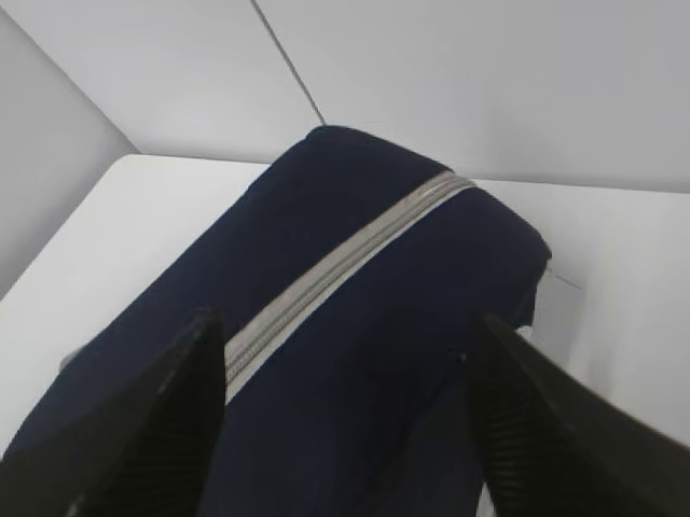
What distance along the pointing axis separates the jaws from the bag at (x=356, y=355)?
4.1 centimetres
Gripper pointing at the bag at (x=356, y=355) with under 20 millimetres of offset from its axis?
no
